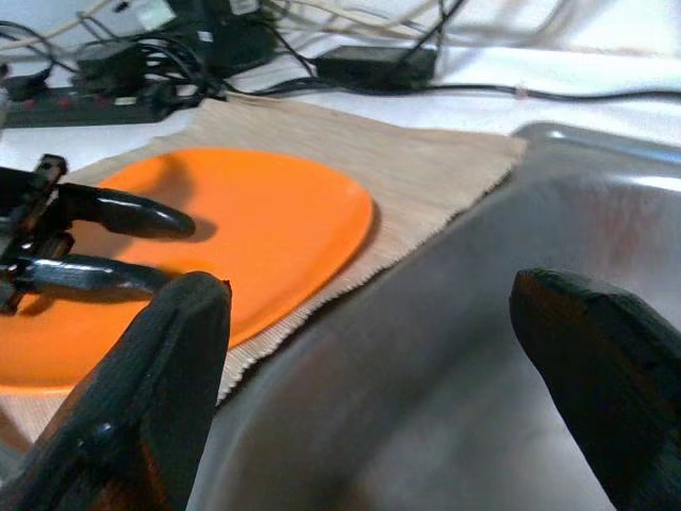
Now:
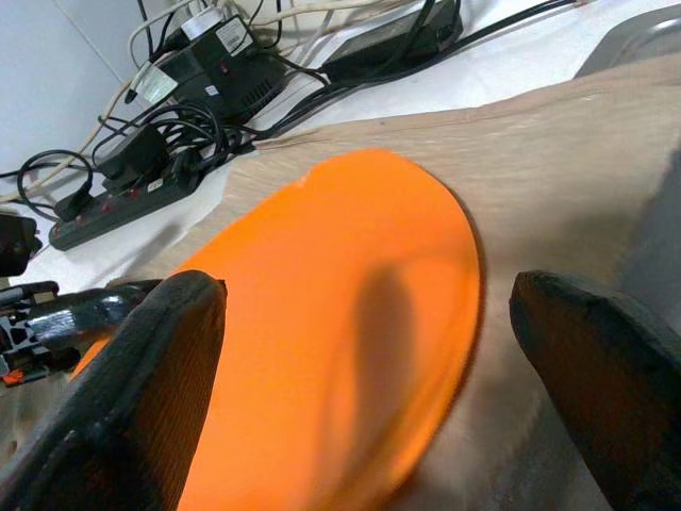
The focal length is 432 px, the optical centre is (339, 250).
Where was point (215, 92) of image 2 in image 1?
[209, 39]
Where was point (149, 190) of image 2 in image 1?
[117, 103]
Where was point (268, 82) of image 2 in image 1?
[260, 51]
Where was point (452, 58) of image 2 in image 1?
[418, 96]
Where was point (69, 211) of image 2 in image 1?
[20, 91]
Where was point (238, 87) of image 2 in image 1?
[231, 44]
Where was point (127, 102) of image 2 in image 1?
[114, 11]
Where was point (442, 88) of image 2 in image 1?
[402, 117]
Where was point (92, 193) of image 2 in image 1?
[49, 82]
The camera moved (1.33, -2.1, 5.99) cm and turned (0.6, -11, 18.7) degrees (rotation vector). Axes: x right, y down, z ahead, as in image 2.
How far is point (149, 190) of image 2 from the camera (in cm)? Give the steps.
Match in image 1: (117, 103)
Lens distortion: small
With the camera's turn undone = (117, 103) rotated by (-0.6, 11, -18.7) degrees = (182, 179)
Disparity in x = 182 - 149 = 33 px
Pixels from centre = 182 - 339 = -157 px
Depth = (focal length * move right - pixels from centre * move ahead) / disparity = (432 * 1.33 - (-157) * 5.99) / 33 = (574.56 - (-940.43)) / 33 = 1514.99 / 33 = 45.9 cm
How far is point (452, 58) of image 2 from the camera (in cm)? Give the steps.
Match in image 1: (418, 96)
Lens distortion: small
With the camera's turn undone = (418, 96) rotated by (-0.6, 11, -18.7) degrees = (449, 63)
Disparity in y = 63 - 58 = 5 px, too small to triangulate
Depth by eye ≈ 34.7 cm
